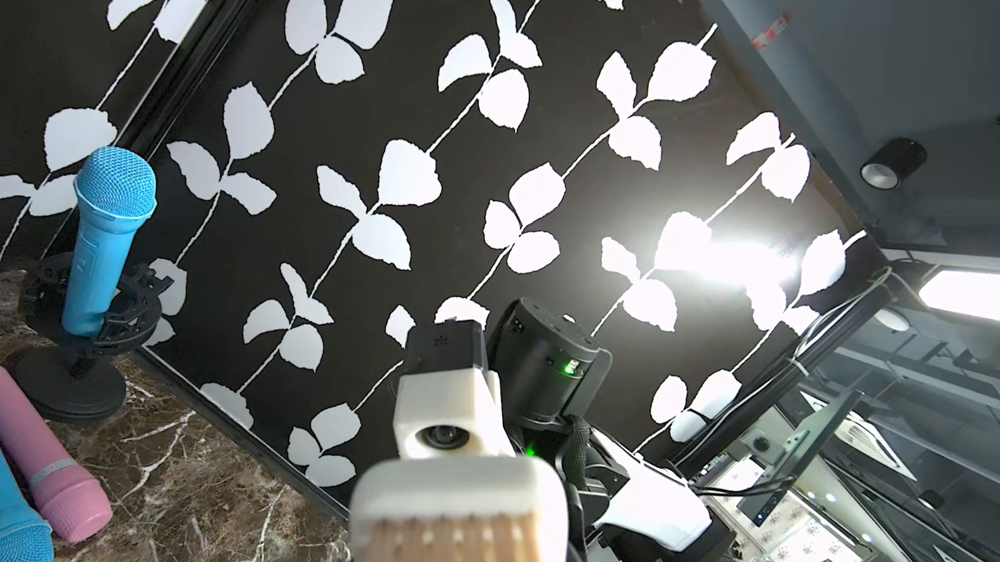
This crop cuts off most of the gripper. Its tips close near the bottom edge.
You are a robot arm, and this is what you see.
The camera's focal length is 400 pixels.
Prompt: If the gripper were to line up with the blue microphone at (x=117, y=176), would it shift left or right?
Response: left

Prompt: In the picture from the camera on the wrist, what's the up/down difference between the blue microphone at (x=117, y=176) and the gripper's direction line? I need it in centimetres.
Response: 5.1 cm up

Prompt: how far ahead along the gripper direction is the blue microphone at (x=117, y=176)
I need it in centimetres.
Response: 25.5 cm

